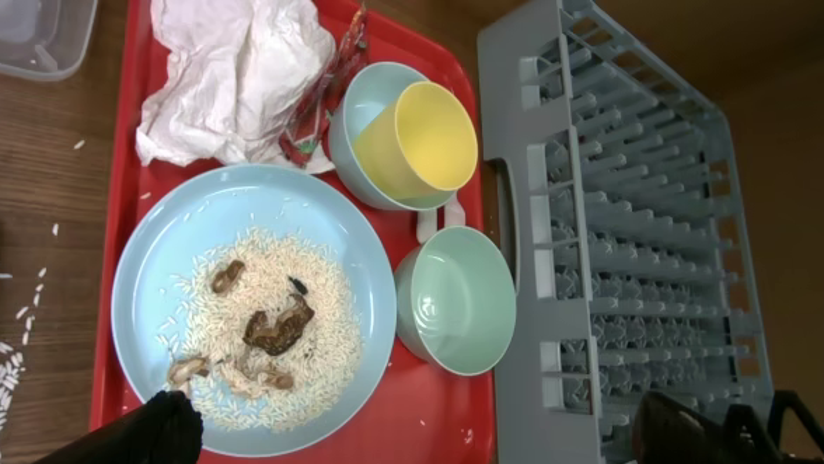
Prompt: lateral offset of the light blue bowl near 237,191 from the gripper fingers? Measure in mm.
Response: Compared with the fingertips, the light blue bowl near 237,191 sits off to the side by 118 mm left.

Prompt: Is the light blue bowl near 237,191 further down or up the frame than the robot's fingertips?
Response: In the frame, the light blue bowl near 237,191 appears further up.

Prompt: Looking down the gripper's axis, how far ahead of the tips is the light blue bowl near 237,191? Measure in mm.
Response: Along where the gripper points, the separation between its tips and the light blue bowl near 237,191 is 217 mm.

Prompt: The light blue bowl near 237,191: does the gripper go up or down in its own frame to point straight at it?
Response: To aim directly at the light blue bowl near 237,191, the end effector must shift, in its own frame, down.

